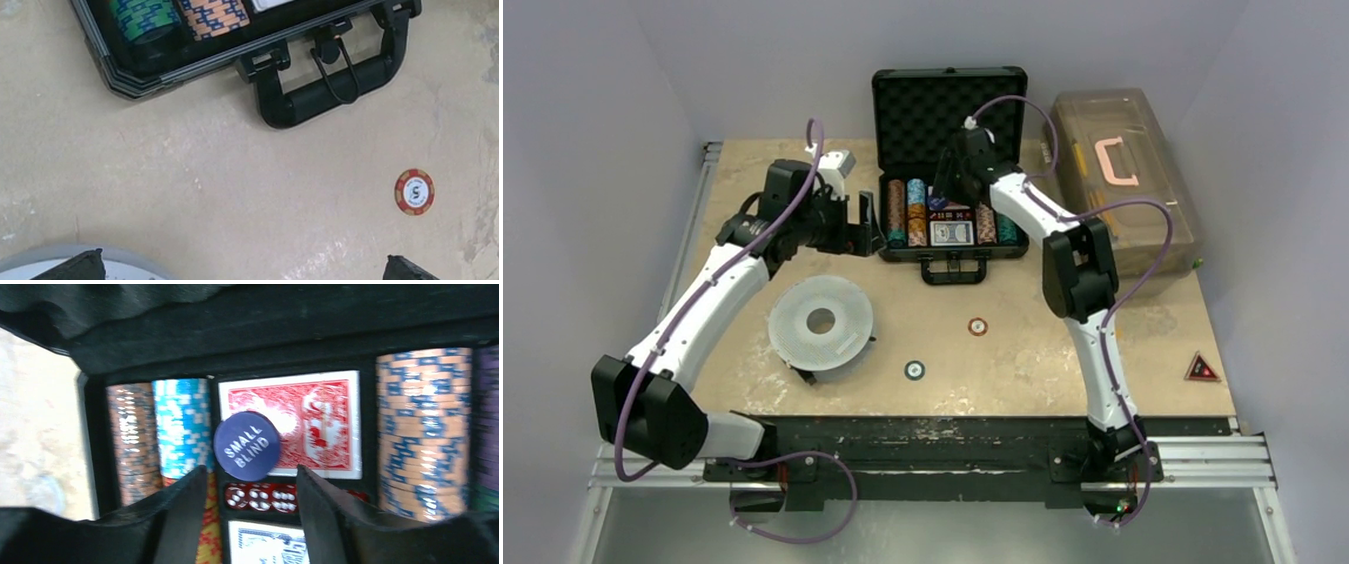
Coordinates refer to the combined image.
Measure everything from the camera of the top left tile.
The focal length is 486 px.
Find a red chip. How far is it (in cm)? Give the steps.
Pixel: (414, 192)
Edges: (414, 169), (414, 215)
Apparent size = 215 - 169 = 46 px
Real size ≈ 4.0 cm
Depth = focal length × real size / apparent size = 486 × 4.0 / 46 = 42.3 cm
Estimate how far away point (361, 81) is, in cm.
37.7
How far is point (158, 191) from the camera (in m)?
0.341
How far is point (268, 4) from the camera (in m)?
0.338
